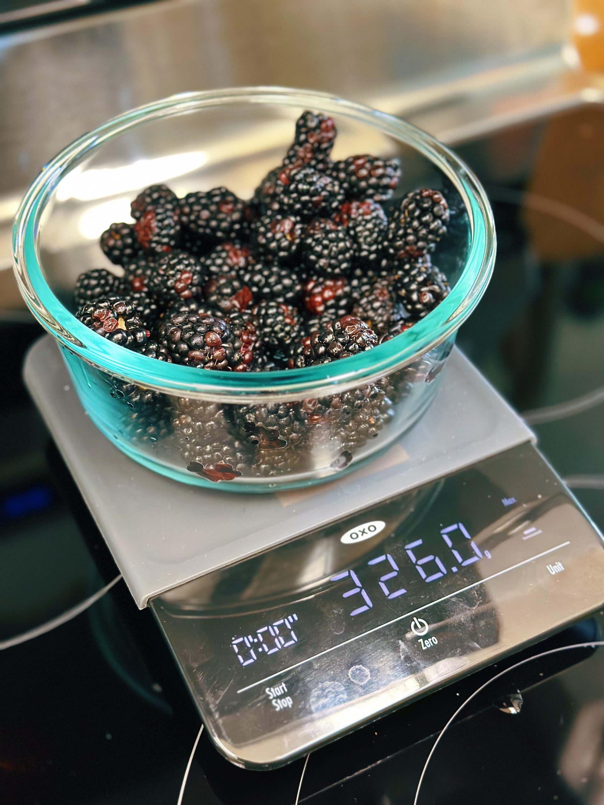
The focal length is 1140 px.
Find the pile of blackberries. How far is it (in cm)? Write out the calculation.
Pixel: (267, 298)
Edges: (116, 397), (438, 191)
Size in the image = √((438 − 116)² + (397 − 191)²) = 382 px
Physical size ≈ 14.3 cm
Depth = focal length × physical size / size in the image = 1140 × 14.3 / 382 = 42.7 cm
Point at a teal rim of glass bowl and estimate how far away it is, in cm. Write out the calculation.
Pixel: (254, 381)
Edges: (17, 268), (492, 260)
Size in the image = √((492 − 17)² + (268 − 260)²) = 475 px
Physical size ≈ 16.0 cm
Depth = focal length × physical size / size in the image = 1140 × 16.0 / 475 = 38.4 cm
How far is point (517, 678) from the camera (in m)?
0.397
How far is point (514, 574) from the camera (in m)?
0.397
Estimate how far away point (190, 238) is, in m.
0.462
